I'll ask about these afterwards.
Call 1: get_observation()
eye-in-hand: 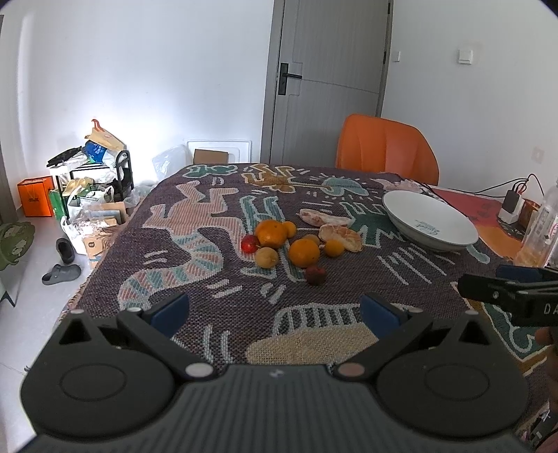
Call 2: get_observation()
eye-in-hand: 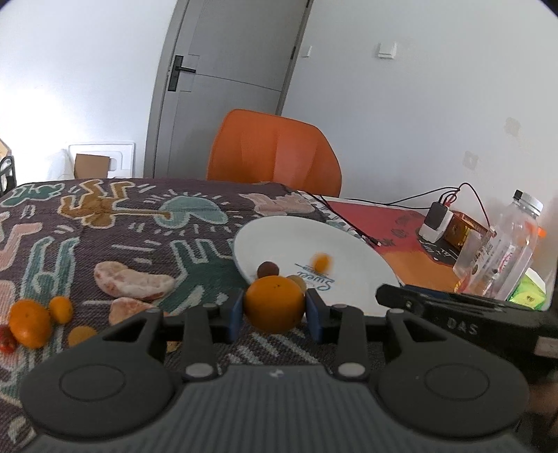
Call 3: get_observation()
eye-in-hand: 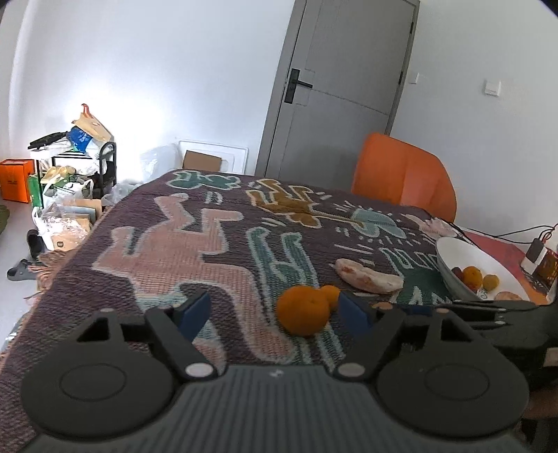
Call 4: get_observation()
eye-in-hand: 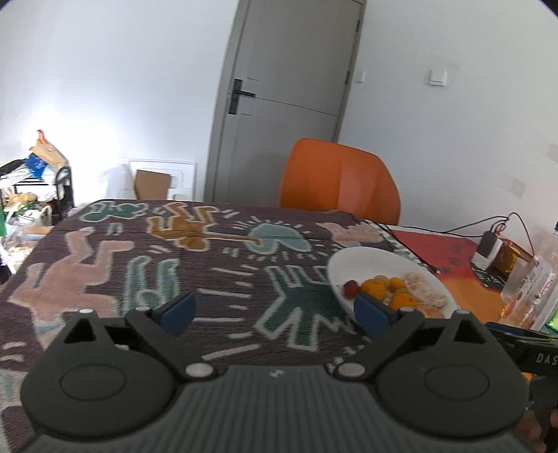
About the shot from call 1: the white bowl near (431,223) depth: 46 centimeters
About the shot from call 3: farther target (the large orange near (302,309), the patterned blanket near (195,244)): the patterned blanket
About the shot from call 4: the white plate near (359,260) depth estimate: 39 centimeters
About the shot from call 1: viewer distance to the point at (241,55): 143 centimeters
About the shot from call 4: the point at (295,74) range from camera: 148 centimeters
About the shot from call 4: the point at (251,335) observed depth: 25 centimeters
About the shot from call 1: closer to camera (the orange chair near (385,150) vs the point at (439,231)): the point at (439,231)
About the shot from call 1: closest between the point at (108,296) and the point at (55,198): the point at (108,296)
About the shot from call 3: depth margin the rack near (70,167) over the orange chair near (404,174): 43 centimeters
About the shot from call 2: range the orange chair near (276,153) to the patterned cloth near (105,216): 63 centimeters
